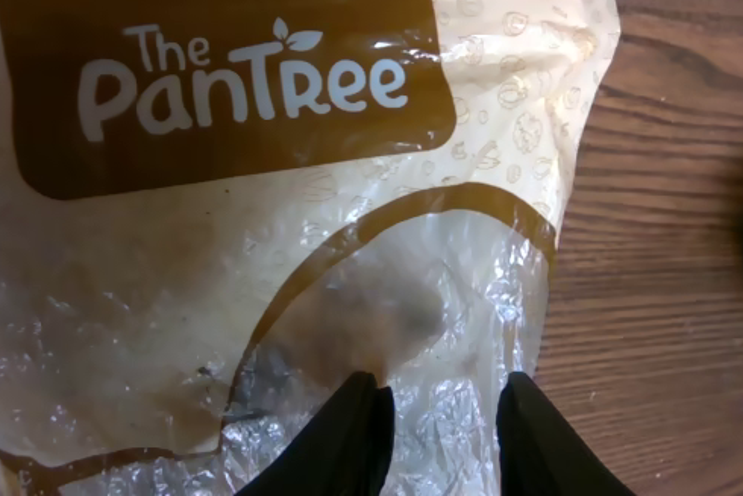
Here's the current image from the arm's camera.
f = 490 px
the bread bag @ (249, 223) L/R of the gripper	left
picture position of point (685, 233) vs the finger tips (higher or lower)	higher
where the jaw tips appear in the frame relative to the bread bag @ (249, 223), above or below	below
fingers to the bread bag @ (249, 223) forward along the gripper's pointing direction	21 millimetres
